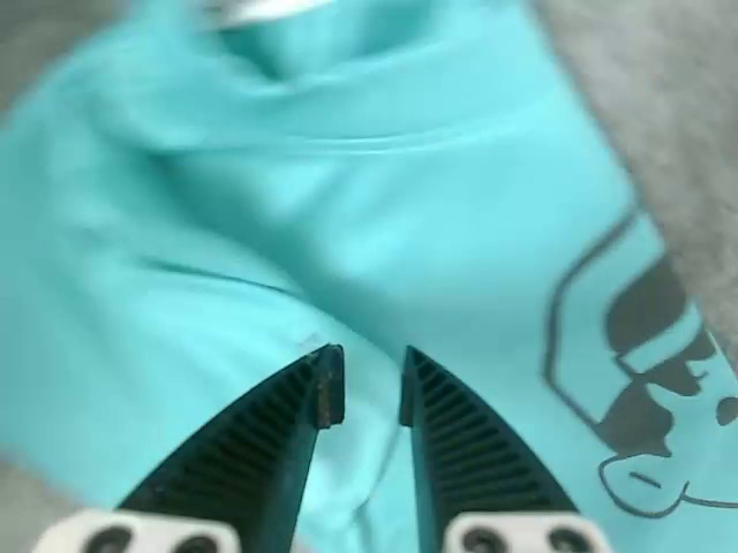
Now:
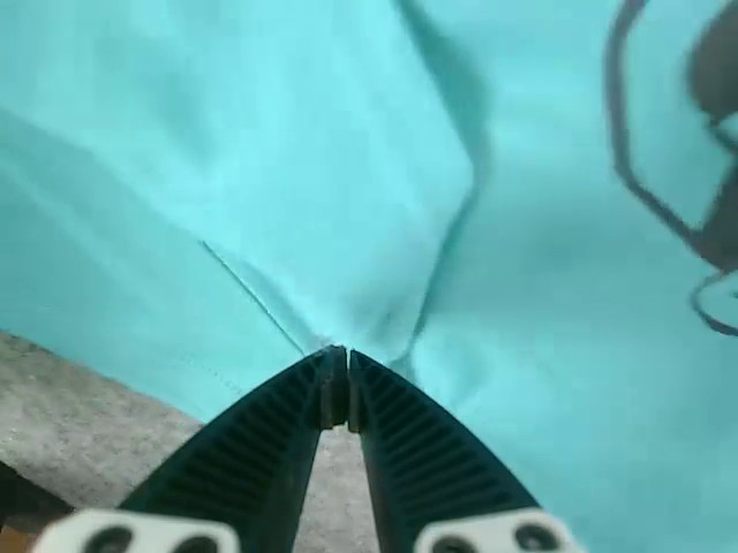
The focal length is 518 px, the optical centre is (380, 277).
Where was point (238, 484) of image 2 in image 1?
on the gripper
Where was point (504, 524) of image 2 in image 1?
on the gripper
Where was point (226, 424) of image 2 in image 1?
on the gripper
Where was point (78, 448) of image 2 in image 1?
out of view
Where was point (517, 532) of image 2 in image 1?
on the gripper
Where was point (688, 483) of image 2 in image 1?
out of view
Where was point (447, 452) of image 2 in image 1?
on the gripper
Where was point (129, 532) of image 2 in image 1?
on the gripper
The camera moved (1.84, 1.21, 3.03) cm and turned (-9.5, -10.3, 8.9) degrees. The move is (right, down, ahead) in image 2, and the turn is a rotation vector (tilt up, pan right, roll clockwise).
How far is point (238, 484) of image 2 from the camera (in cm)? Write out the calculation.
Match in image 1: it moves with the camera, so can't triangulate
Estimated depth ≈ 8.6 cm
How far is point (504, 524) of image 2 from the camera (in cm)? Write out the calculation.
Match in image 1: it moves with the camera, so can't triangulate
Estimated depth ≈ 7.5 cm
